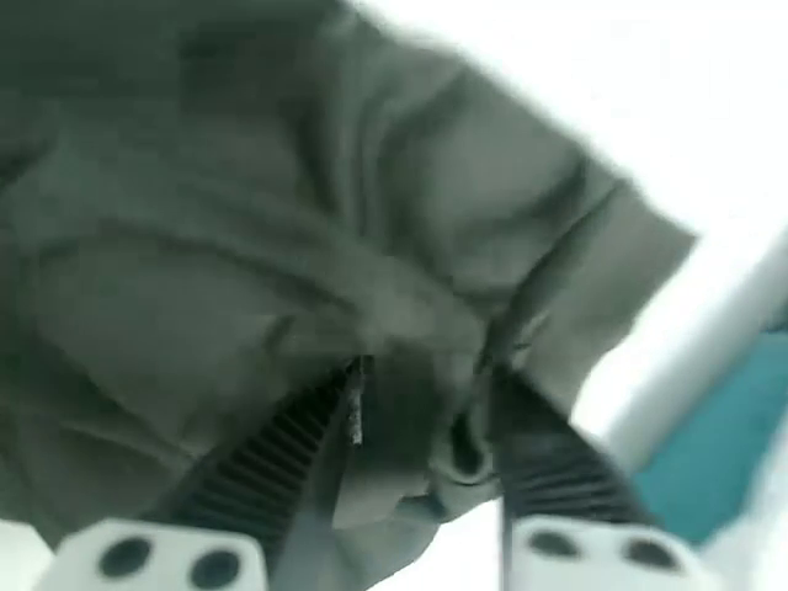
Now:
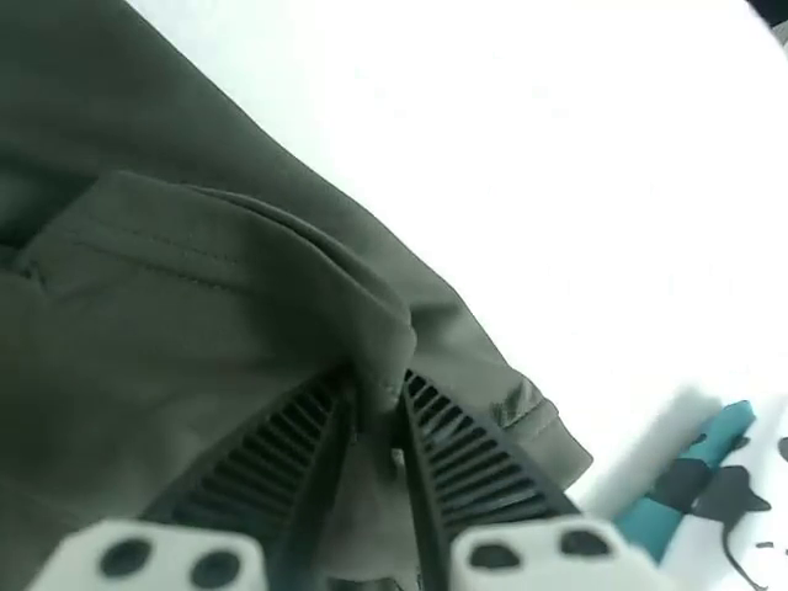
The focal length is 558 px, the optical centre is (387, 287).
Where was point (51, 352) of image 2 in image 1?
out of view
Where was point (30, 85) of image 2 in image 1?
out of view
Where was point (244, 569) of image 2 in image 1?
on the gripper
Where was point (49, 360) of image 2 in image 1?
out of view
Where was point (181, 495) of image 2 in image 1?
on the gripper
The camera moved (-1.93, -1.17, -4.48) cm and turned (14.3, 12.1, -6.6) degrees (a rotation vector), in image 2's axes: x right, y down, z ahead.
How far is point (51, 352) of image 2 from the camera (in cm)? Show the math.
In image 1: out of view, so can't triangulate
Estimated depth ~ 13.3 cm
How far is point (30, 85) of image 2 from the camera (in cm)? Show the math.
In image 1: out of view, so can't triangulate
Estimated depth ~ 13.1 cm
